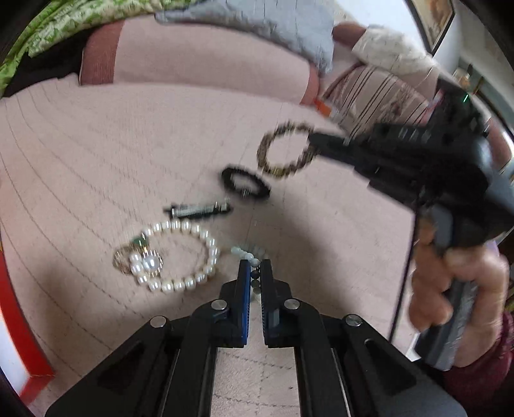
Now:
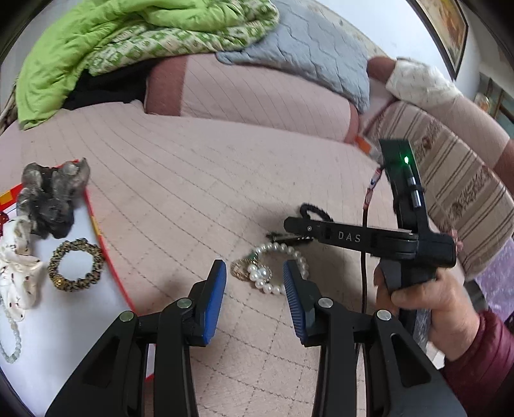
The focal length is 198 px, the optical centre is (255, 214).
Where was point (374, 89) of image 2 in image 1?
[339, 52]
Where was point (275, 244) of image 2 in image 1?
[175, 222]
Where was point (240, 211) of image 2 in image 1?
[139, 180]
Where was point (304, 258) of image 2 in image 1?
[216, 239]
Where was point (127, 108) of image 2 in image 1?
[59, 83]
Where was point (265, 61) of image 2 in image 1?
[210, 18]
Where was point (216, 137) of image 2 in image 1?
[140, 99]
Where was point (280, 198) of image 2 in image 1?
[198, 160]
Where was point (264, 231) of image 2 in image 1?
[165, 204]
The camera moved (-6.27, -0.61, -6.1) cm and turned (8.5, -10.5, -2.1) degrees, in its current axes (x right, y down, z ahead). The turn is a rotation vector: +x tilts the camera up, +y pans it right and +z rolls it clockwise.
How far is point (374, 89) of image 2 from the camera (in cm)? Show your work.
Same point in image 1: (339, 52)
Lens distortion: too large to triangulate
Depth ≈ 66.4 cm
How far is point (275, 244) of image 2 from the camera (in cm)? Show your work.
Same point in image 1: (175, 222)
Lens distortion: too large to triangulate
Depth ≈ 22.8 cm
